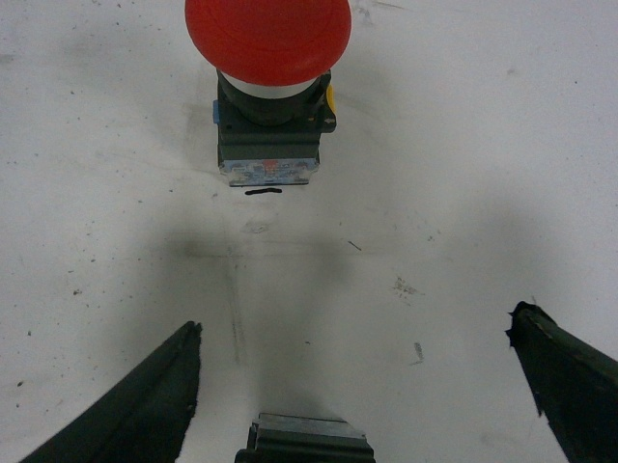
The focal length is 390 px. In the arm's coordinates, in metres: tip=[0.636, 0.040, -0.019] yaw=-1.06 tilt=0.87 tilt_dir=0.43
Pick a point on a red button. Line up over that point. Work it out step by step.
Red button: at (267, 87)
Where the gripper would land: (316, 337)
Error right in the image ≈ -0.022 m
Error up in the image ≈ 0.053 m
Image right, in the arm's axes = (cos(yaw), sin(yaw)) = (cos(-1.06), sin(-1.06)) = (0.489, -0.872)
Image up, in the arm's axes = (-sin(yaw), cos(yaw)) = (0.872, 0.489)
Move = error right × image right + error up × image up = -0.022 × (0.489, -0.872) + 0.053 × (0.872, 0.489) = (0.035, 0.045) m
Target = tip + move = (0.636, 0.040) + (0.035, 0.045) = (0.671, 0.085) m
Distance to move = √(0.035² + 0.045²) = 0.057 m
Lined up before the move (within 0.02 m)? 0.057 ≥ 0.02, so no
